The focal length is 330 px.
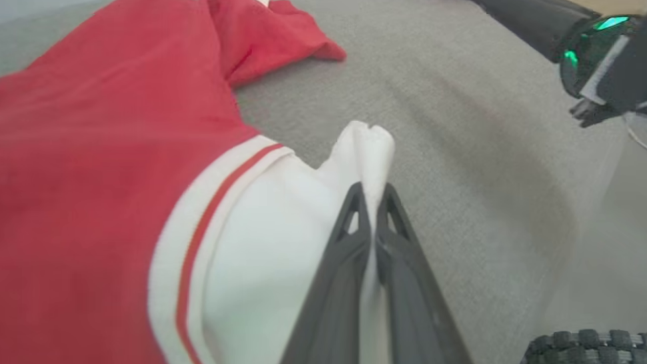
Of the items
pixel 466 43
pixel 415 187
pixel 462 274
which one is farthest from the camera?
pixel 466 43

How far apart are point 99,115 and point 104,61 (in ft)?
0.18

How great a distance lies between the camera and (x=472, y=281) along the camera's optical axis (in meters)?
0.20

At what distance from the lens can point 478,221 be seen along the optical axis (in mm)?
225

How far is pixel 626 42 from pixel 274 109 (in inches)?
8.97

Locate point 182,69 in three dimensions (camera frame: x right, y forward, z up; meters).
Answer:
(-0.093, 0.221, 0.074)

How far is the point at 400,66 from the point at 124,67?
9.91 inches

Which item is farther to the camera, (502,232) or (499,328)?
(502,232)

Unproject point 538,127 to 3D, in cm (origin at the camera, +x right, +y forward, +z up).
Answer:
(22.5, 31.2, 5.8)

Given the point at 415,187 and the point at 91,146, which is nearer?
the point at 91,146

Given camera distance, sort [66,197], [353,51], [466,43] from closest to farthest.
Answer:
[66,197]
[353,51]
[466,43]

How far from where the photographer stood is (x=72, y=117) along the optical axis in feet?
0.64

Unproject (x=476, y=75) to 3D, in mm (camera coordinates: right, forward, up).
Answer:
(177, 356, 124)

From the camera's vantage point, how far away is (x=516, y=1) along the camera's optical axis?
0.554ft

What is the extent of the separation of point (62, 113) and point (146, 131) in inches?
2.13

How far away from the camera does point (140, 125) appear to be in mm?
194

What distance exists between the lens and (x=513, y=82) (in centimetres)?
36.2

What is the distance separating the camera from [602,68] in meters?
0.15

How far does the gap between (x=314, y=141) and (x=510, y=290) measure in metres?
0.17

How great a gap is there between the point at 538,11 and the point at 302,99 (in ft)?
0.59

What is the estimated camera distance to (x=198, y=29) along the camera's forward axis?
0.24 meters

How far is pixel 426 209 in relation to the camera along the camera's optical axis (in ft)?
0.73
